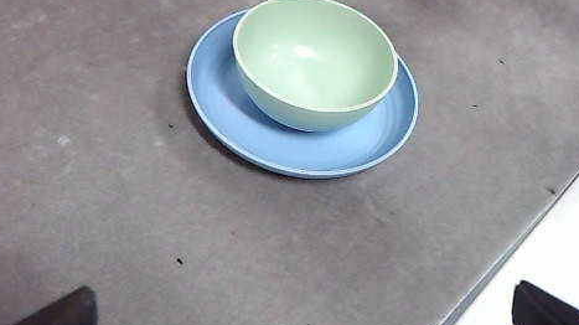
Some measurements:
To line the gripper up with the blue plate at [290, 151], it needs to move 0.6 inches to the left.
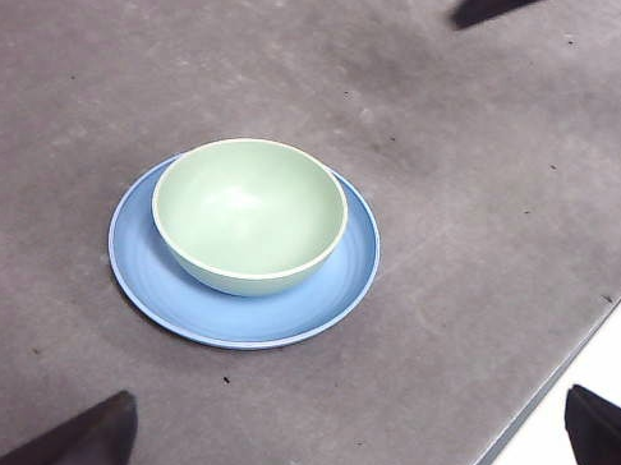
To line the gripper up with the blue plate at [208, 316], it needs to move 4.1 inches to the left.
